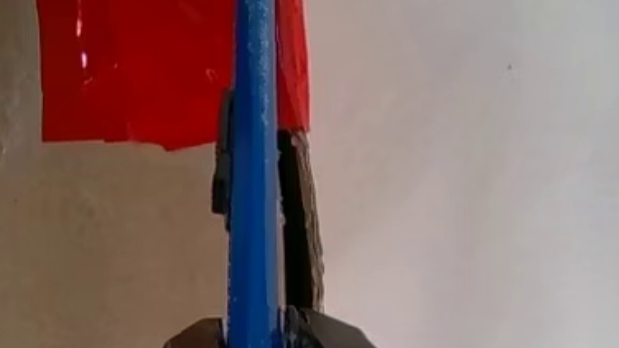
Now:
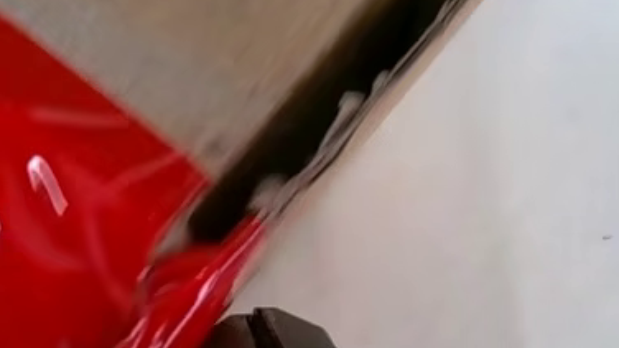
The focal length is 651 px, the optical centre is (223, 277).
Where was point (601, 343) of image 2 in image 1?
[501, 167]
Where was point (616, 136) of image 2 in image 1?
[543, 31]
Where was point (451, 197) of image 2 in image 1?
[426, 62]
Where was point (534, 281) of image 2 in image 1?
[468, 123]
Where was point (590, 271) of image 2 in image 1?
[504, 120]
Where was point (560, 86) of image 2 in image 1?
out of view
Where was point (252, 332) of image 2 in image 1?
on the gripper
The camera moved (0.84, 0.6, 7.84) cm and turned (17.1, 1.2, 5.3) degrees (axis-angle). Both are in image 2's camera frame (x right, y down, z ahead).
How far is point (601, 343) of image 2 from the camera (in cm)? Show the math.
Same point in image 1: (501, 167)
Lens distortion: small
Corrected for the turn = (501, 167) rotated by (-17.1, -1.2, -5.3) degrees = (480, 338)
Shift in x = 480 - 601 = -121 px
Pixels from centre = 480 - 223 = 257 px
Depth = (focal length × move right - pixels from centre × move ahead) / shift = (651 × 0.84 - 257 × 7.84) / (-121) = (546.84 - 2014.88) / (-121) = -1468.04 / (-121) = 12.1 cm
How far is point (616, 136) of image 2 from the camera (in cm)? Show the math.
Same point in image 1: (543, 31)
Lens distortion: too large to triangulate
Estimated depth ≈ 12.4 cm
